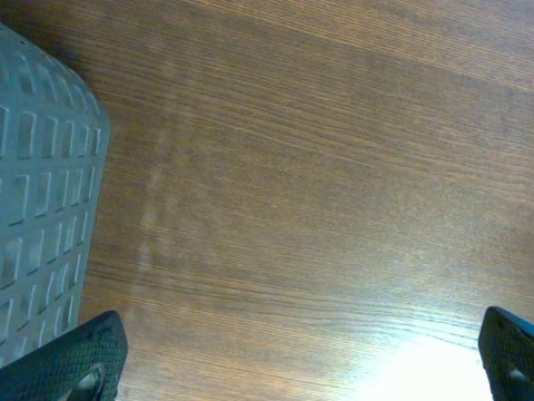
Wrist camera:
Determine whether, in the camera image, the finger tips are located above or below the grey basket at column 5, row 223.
below
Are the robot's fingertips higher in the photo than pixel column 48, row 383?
yes
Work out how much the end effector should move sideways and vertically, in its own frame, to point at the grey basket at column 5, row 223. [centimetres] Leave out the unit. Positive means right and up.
-16.4, -2.5
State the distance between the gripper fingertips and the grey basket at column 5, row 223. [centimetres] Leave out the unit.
19.3
